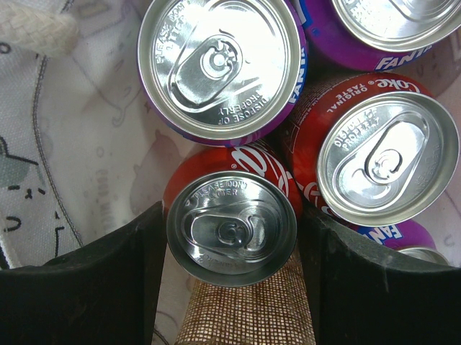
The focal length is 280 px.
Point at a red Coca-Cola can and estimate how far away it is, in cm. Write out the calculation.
Position in the image: (233, 200)
Endpoints: (166, 227), (301, 205)
Apparent span = sqrt((301 - 166)^2 + (227 - 205)^2) = 137 px
True span: about 5.8 cm
Depth = focal length * true span / apparent span = 280 * 5.8 / 137 = 11.9 cm
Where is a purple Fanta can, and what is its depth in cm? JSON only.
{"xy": [362, 35], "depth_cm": 9.2}
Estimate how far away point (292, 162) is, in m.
0.12
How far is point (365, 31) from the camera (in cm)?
9.2
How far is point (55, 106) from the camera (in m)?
0.10
